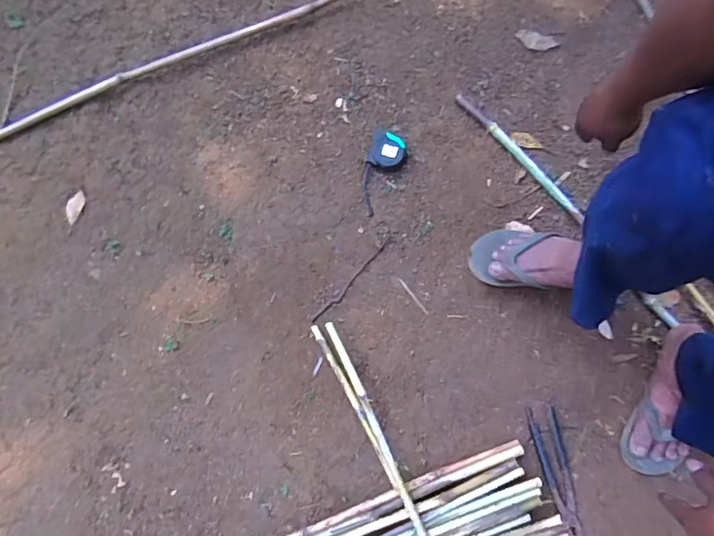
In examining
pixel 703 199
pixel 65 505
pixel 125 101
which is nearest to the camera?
pixel 703 199

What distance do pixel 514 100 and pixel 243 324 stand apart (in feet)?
2.320

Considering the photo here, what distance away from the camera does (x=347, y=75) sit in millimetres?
1034

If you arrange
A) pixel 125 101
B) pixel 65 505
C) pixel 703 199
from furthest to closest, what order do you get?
pixel 125 101, pixel 65 505, pixel 703 199

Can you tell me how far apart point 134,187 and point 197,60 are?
0.310 meters

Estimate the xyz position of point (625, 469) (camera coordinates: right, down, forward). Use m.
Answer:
(0.479, 0.359, 0.867)

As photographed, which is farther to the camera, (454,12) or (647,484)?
(454,12)

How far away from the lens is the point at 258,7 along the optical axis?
3.553 ft

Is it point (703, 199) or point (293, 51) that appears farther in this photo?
point (293, 51)

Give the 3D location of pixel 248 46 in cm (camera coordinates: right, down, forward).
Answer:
(-23.4, -47.8, 106.8)

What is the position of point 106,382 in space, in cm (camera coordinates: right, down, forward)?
(-46.8, 21.3, 90.4)

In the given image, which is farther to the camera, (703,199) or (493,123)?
(493,123)

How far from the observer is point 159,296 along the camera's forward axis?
0.938 m

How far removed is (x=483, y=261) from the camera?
2.916 ft

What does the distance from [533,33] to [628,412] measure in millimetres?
782

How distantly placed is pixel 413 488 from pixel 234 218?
1.957ft

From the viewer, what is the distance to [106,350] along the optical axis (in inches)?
36.21

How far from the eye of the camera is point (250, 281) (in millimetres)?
942

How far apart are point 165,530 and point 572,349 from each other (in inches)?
31.29

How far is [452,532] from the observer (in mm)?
804

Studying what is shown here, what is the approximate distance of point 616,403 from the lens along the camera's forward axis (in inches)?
35.04

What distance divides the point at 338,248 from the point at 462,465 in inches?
17.76

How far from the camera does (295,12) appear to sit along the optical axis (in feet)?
3.510
